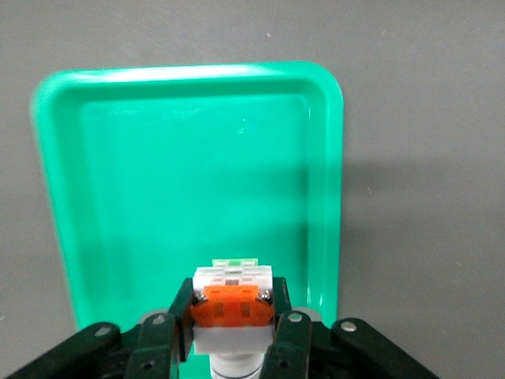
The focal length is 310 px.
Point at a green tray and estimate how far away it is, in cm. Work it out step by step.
Position in the image: (179, 167)
Endpoints: (51, 201), (340, 191)
Apparent size = sqrt((340 - 51)^2 + (201 - 191)^2) = 289 px
Physical size ≈ 26.5 cm
Distance = focal length * physical size / apparent size = 310 * 26.5 / 289 = 28.4 cm
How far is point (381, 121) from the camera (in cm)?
29.2
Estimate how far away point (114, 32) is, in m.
0.271
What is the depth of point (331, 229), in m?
0.287
